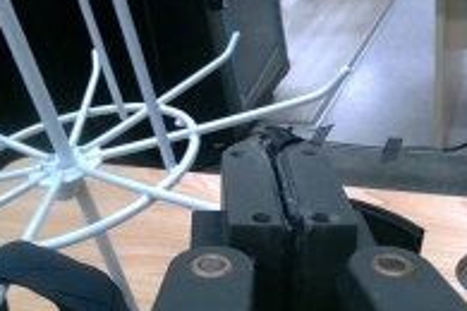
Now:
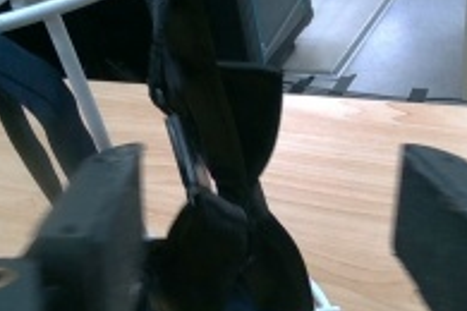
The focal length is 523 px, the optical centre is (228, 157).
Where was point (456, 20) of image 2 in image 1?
[425, 70]
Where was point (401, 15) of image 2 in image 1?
[374, 65]
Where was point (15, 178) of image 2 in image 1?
hidden
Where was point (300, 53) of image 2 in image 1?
[279, 104]
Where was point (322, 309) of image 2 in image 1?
out of view
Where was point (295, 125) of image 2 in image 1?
hidden
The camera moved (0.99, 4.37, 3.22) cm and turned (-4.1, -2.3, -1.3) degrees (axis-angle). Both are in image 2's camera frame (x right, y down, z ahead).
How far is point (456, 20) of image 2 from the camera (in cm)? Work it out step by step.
In image 1: (425, 70)
Lens distortion: small
Corrected for the turn = (425, 70) rotated by (4.1, 2.3, 1.3) degrees = (455, 34)
Disparity in y = 34 - 20 = 14 px
Pixels from centre = 34 - 157 = -123 px
Depth = (focal length × move down - pixels from centre × move ahead) / disparity = (523 × 4.37 - (-123) × 3.22) / 14 = (2285.51 - (-396.06)) / 14 = 2681.57 / 14 = 191.5 cm
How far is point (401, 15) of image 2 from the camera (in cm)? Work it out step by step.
In image 1: (374, 65)
Lens distortion: small
Corrected for the turn = (374, 65) rotated by (4.1, 2.3, 1.3) degrees = (402, 28)
Disparity in y = 28 - 15 = 13 px
Pixels from centre = 28 - 157 = -129 px
Depth = (focal length × move down - pixels from centre × move ahead) / disparity = (523 × 4.37 - (-129) × 3.22) / 13 = (2285.51 - (-415.38)) / 13 = 2700.89 / 13 = 207.8 cm
